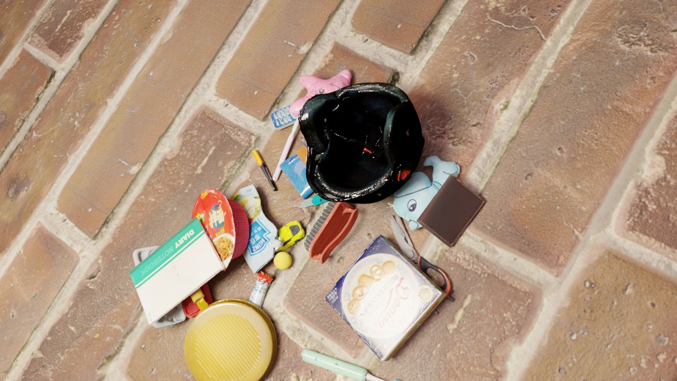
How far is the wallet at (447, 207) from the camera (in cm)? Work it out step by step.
Opposite edges: (468, 187), (433, 234)
Physical span ≈ 12.0 cm
Apparent span = √((468 - 433)² + (234 - 187)²) = 59 px
Focal length ≈ 490 px
Distance = focal length · physical span / apparent span = 490 · 12.0 / 59 = 99.7 cm
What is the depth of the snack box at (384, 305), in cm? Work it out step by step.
Opposite edges: (416, 265), (354, 332)
Physical span ≈ 18.5 cm
Apparent span = √((416 - 354)² + (332 - 265)²) = 91 px
Distance = focal length · physical span / apparent span = 490 · 18.5 / 91 = 99.6 cm
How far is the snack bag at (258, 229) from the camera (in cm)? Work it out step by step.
Opposite edges: (241, 187), (264, 266)
Physical span ≈ 19.0 cm
Apparent span = √((264 - 241)² + (266 - 187)²) = 82 px
Distance = focal length · physical span / apparent span = 490 · 19.0 / 82 = 113.5 cm
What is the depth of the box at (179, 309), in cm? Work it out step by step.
Opposite edges: (155, 245), (178, 324)
Physical span ≈ 19.5 cm
Apparent span = √((178 - 155)² + (324 - 245)²) = 82 px
Distance = focal length · physical span / apparent span = 490 · 19.5 / 82 = 116.5 cm
